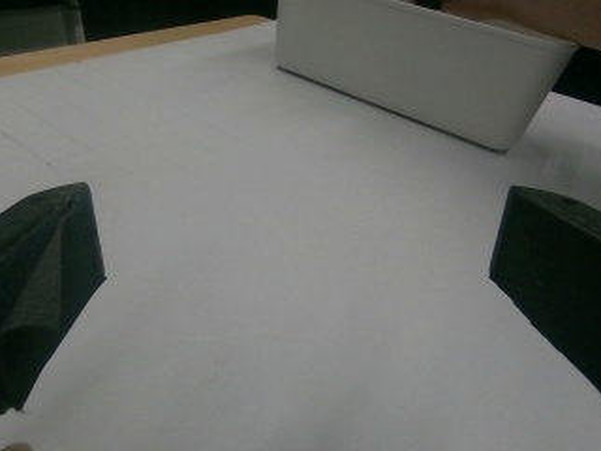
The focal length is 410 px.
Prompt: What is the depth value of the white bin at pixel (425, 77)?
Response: Roughly 45.6 centimeters

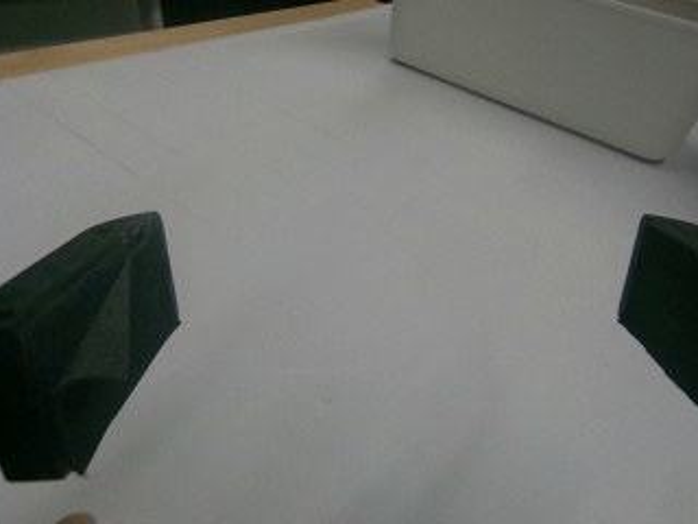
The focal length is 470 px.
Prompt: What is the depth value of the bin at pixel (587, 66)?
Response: Roughly 41.3 centimeters

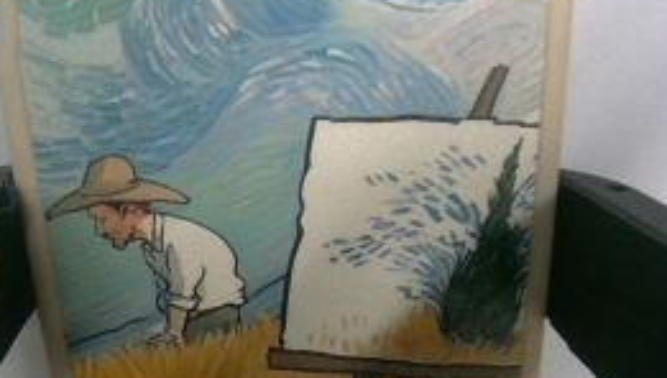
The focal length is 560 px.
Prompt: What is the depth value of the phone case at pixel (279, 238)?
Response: Roughly 7.9 centimeters

